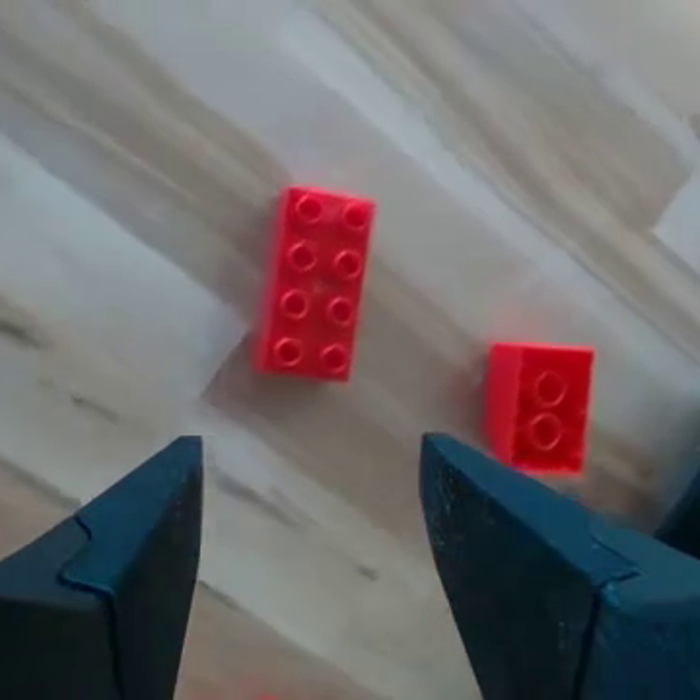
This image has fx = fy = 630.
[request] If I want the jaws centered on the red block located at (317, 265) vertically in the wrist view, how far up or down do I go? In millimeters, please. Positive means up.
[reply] 7
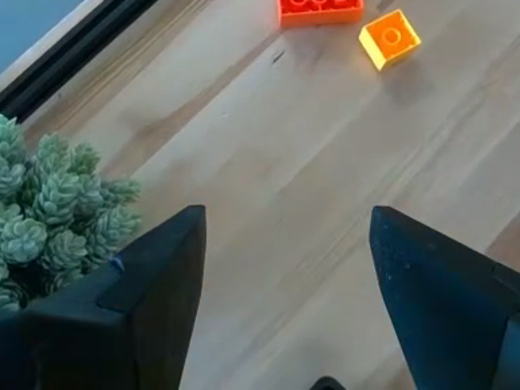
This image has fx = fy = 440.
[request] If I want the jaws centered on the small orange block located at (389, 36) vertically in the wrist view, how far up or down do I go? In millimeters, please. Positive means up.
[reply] 26
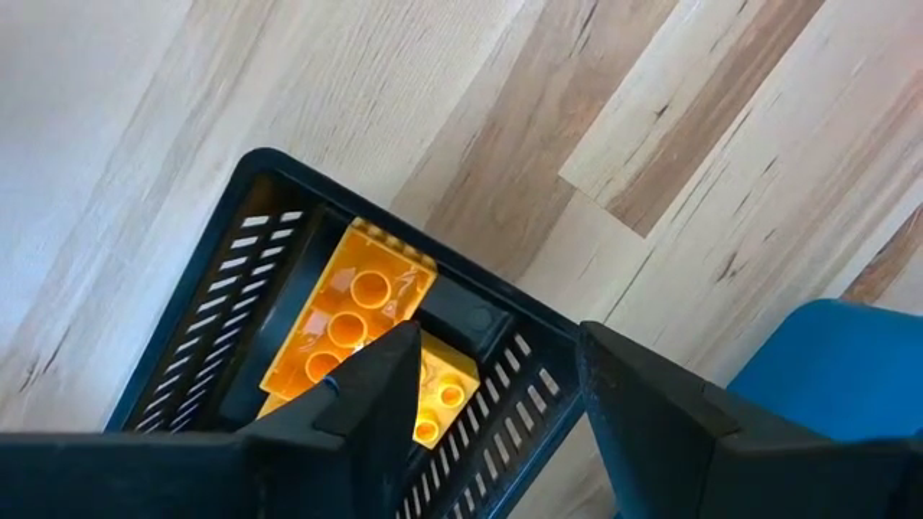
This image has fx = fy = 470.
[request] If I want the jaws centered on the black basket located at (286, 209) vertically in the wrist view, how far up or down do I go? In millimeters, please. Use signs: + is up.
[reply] 22
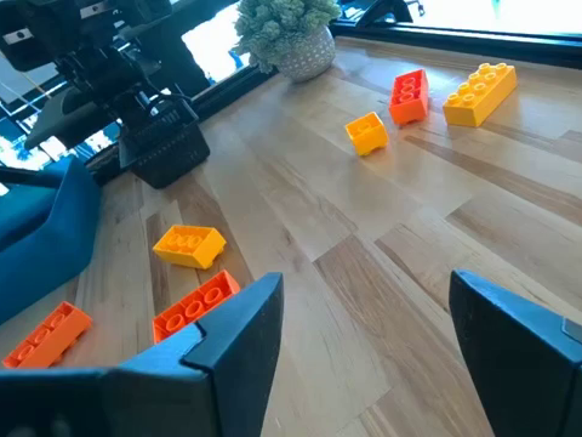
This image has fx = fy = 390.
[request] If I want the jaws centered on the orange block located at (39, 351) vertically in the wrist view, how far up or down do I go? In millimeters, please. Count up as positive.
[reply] -164
